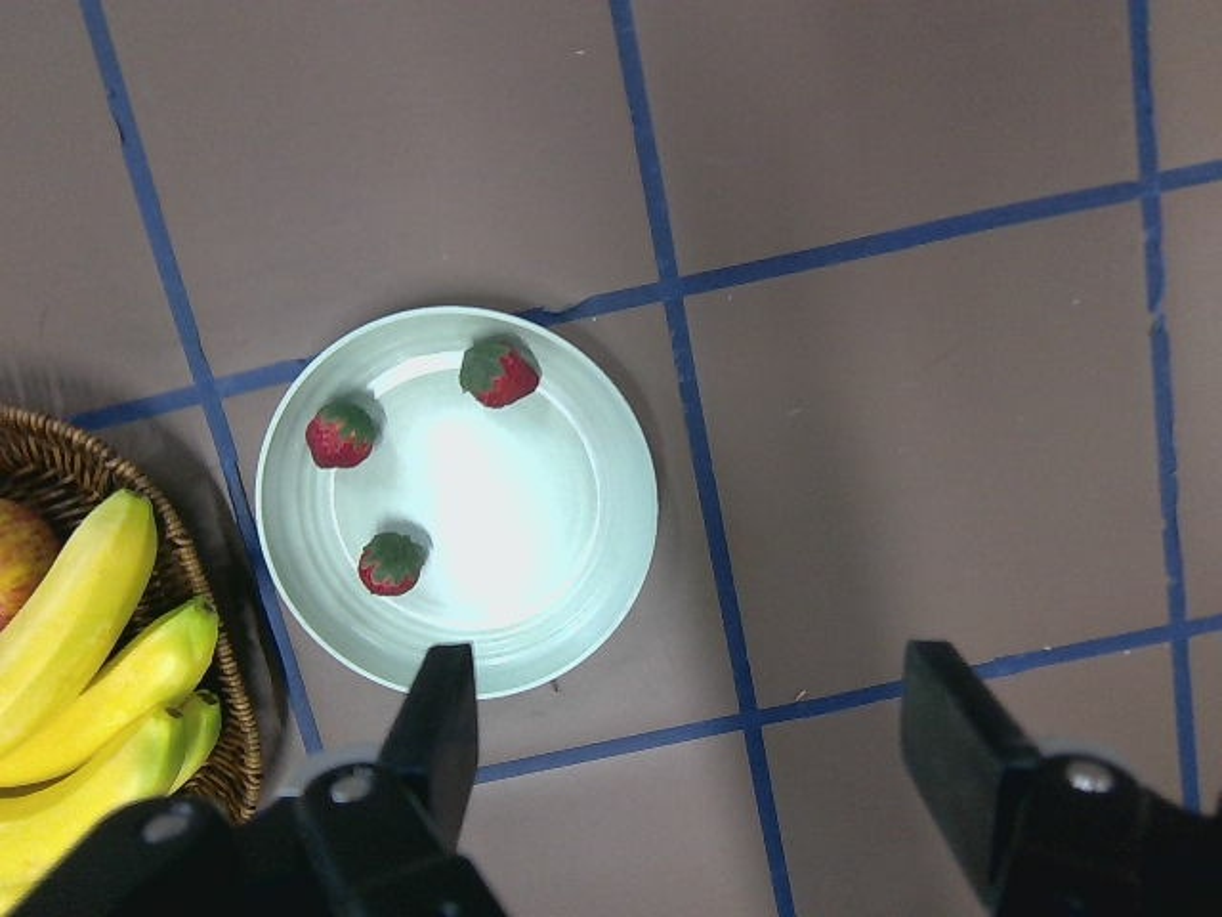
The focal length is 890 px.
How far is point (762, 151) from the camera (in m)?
0.428
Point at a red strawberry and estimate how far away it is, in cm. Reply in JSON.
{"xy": [499, 373], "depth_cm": 42.1}
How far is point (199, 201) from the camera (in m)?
0.428
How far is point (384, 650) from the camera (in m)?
0.464
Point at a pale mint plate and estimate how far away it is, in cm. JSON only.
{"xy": [531, 495], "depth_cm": 45.9}
